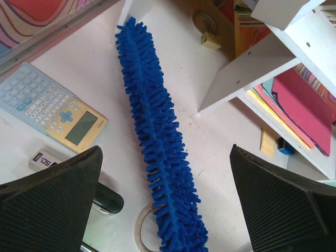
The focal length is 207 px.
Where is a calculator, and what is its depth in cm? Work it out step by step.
Position in the image: (58, 112)
Endpoints: (36, 129), (64, 88)
Apparent span = sqrt((64 - 36)^2 + (129 - 88)^2) = 50 px
Physical span: about 8.1 cm
Depth = focal length * physical span / apparent span = 207 * 8.1 / 50 = 33.5 cm
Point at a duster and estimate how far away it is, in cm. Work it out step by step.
Position in the image: (158, 136)
Endpoints: (139, 141), (180, 131)
Apparent span = sqrt((180 - 139)^2 + (141 - 131)^2) = 42 px
Physical span: about 7.3 cm
Depth = focal length * physical span / apparent span = 207 * 7.3 / 42 = 36.0 cm
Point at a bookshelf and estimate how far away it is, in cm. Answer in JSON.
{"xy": [247, 69], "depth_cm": 40.8}
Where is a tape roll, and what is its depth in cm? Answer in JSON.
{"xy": [138, 231], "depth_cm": 34.8}
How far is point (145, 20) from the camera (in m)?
0.493
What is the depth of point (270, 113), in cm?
41.1
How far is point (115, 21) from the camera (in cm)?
45.1
